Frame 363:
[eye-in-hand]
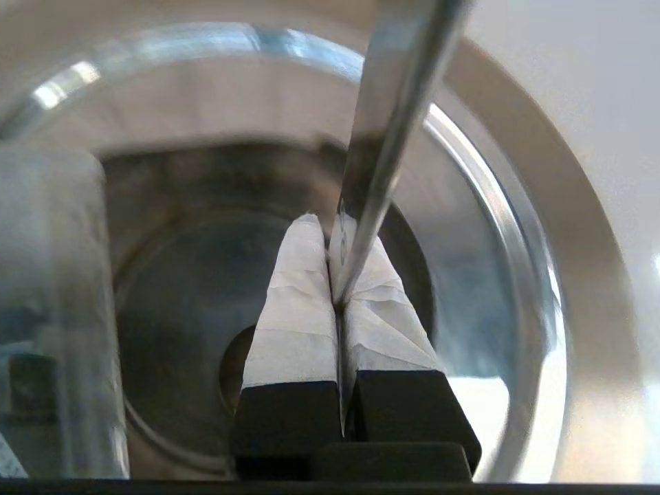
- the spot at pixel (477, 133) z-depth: 19.4 centimeters.
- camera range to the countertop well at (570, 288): 18.7 centimeters.
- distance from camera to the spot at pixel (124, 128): 17.3 centimeters.
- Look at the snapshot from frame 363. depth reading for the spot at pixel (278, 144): 18.6 centimeters.
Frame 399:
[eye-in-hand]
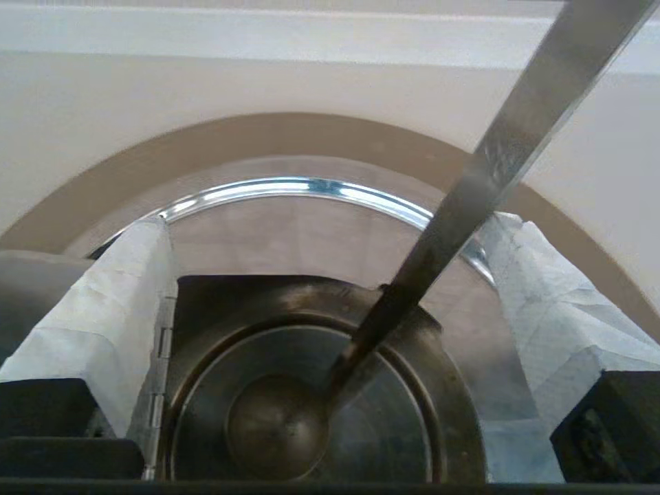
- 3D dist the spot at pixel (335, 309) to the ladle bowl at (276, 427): 5.1 centimeters.
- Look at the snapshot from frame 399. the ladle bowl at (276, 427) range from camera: 16.4 centimeters.
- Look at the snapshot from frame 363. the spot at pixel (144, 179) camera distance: 17.3 centimeters.
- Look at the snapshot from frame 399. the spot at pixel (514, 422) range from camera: 17.0 centimeters.
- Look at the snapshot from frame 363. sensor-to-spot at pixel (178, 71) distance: 18.0 centimeters.
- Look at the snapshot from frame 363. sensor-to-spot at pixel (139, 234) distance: 16.8 centimeters.
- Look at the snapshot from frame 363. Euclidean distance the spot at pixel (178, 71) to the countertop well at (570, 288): 18.2 centimeters.
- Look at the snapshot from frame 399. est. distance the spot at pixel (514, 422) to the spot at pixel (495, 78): 16.7 centimeters.
